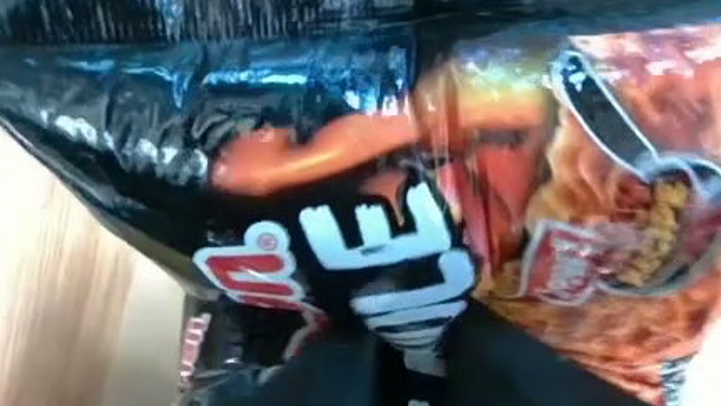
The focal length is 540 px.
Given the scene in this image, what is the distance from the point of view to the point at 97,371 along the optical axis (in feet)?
0.419

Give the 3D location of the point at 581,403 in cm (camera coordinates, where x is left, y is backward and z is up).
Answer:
(-2.5, -6.1, -2.3)

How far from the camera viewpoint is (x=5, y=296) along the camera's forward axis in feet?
0.392

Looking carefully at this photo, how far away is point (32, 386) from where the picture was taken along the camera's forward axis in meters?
0.130

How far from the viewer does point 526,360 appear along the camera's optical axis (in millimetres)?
73

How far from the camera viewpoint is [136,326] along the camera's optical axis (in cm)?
12.3

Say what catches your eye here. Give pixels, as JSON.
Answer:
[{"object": "black-red packet", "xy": [372, 166]}]

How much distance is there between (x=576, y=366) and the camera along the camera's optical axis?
0.232 ft

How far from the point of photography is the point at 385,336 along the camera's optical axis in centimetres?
8.8

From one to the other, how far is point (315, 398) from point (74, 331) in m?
0.086

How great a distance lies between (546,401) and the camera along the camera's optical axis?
0.062 metres

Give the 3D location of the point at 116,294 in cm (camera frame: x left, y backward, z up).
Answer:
(5.4, -11.9, -2.0)
